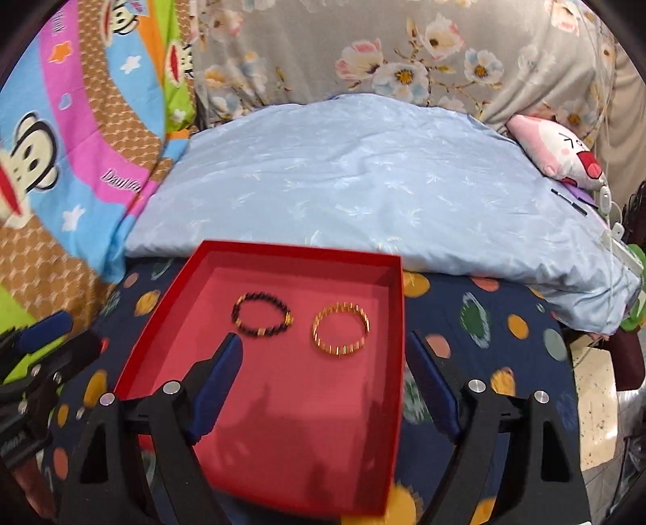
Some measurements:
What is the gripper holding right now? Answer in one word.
Nothing
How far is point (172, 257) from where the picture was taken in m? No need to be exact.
Around 0.35m.
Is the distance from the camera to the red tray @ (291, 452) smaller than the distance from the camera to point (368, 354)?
Yep.
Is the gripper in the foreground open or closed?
It is open.
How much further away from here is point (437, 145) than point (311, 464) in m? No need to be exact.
Around 0.41m.
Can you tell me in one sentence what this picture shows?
A red tray holding a dark beaded bracelet and a gold-colored one sits on a bed with colorful patterned bedding, with black and blue gripper jaws in front.
